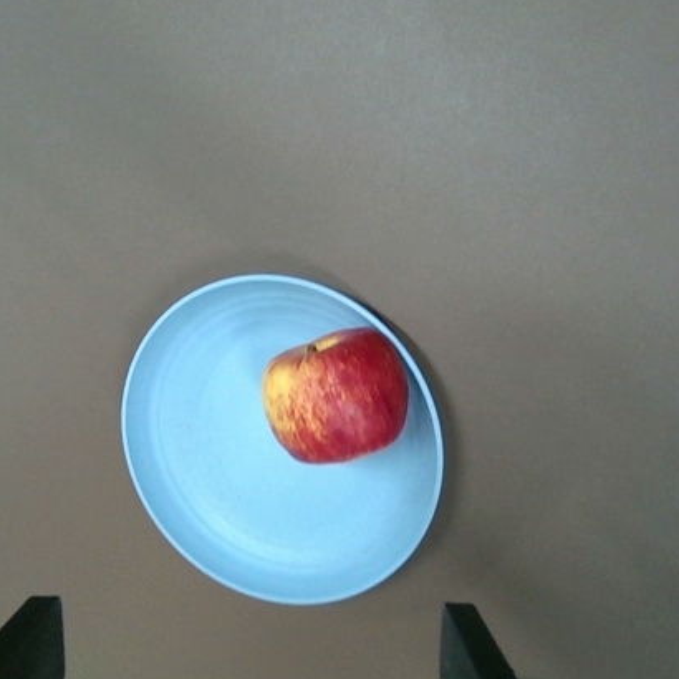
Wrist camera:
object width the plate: 197 mm
